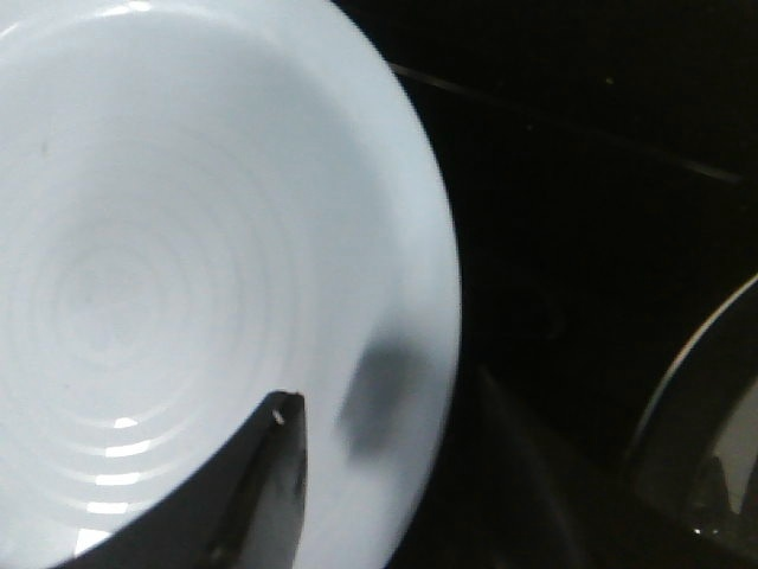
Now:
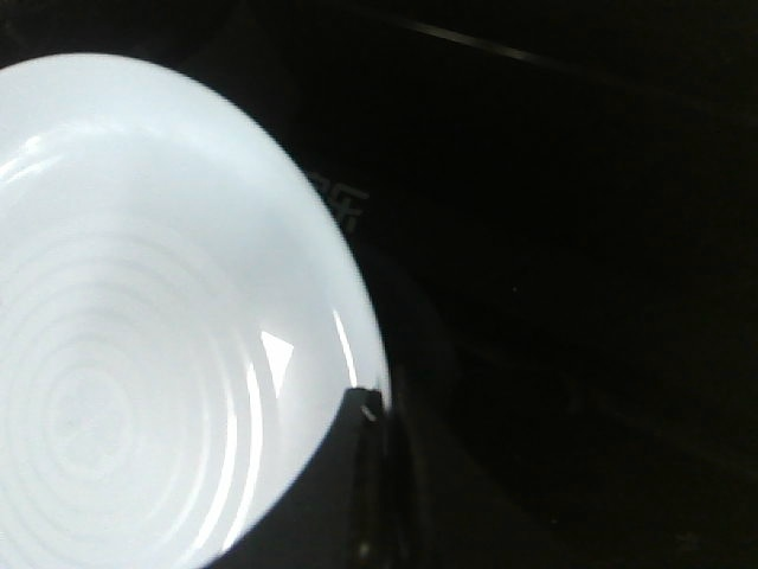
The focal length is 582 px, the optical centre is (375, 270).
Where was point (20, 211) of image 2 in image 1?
out of view
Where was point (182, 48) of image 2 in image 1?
out of view
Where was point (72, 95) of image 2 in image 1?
out of view
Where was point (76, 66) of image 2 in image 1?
out of view
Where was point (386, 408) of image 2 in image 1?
on the gripper
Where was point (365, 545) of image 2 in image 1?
on the gripper
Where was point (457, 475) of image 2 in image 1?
on the gripper
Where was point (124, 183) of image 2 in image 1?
out of view
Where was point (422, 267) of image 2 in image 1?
out of view
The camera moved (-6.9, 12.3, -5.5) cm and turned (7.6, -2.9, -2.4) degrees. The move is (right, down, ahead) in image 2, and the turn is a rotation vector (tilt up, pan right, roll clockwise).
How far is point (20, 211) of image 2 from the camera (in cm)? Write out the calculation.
In image 1: out of view, so can't triangulate
Depth ≈ 14.7 cm
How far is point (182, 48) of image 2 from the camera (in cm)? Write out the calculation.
In image 1: out of view, so can't triangulate
Depth ≈ 23.3 cm
